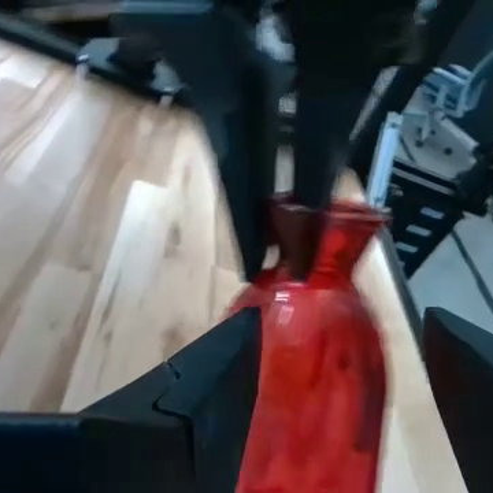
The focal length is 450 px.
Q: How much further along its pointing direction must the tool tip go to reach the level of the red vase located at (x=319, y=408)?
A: ~6 millimeters.
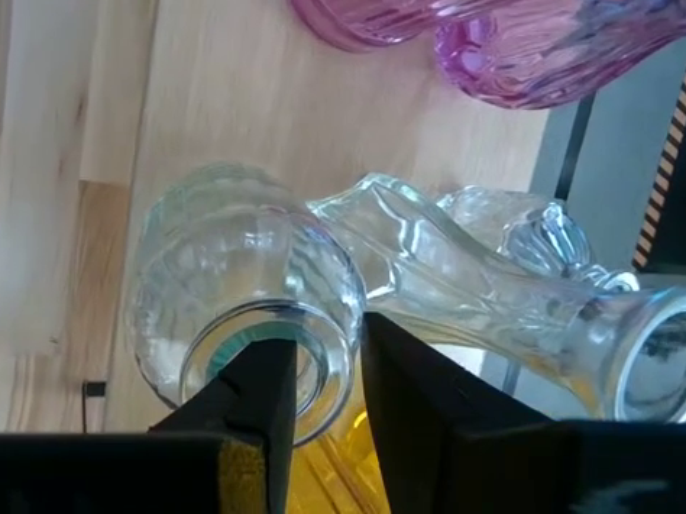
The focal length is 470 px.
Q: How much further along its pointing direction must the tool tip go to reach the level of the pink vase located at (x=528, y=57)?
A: ~81 millimeters.
